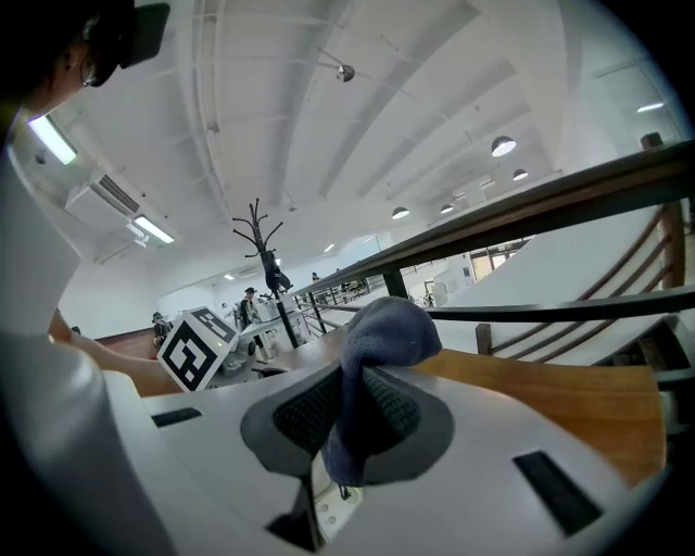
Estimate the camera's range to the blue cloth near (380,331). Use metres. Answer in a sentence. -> Its depth is about 0.11 m.
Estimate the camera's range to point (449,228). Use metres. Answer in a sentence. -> Its depth is about 0.32 m.
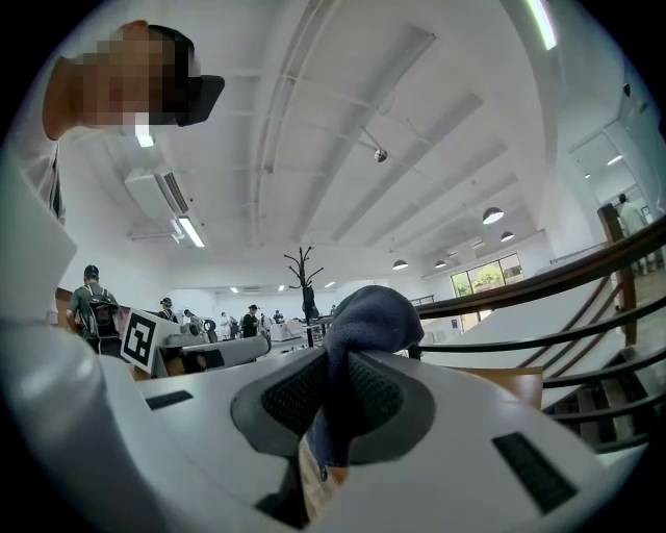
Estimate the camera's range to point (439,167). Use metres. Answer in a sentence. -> Its depth is about 3.31 m.
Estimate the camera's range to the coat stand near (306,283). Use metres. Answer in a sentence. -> Its depth is about 1.77 m.
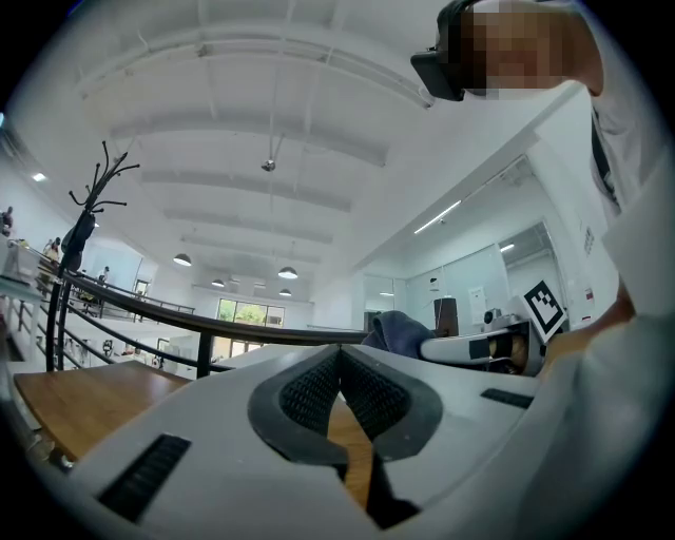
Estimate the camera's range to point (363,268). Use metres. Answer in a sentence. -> Its depth is about 4.69 m.
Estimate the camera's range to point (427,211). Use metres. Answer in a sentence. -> Its depth is about 2.18 m.
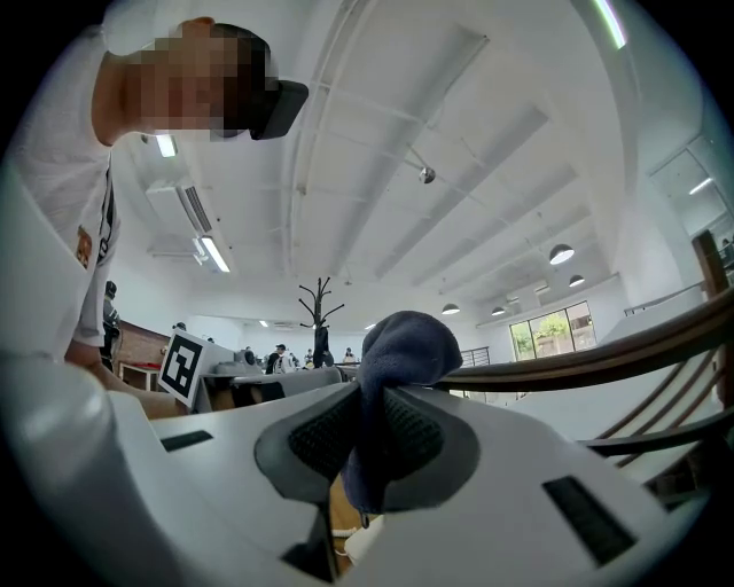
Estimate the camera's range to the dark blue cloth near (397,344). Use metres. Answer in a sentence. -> Its depth is about 0.11 m.
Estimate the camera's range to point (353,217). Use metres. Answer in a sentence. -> Its depth is about 3.77 m.
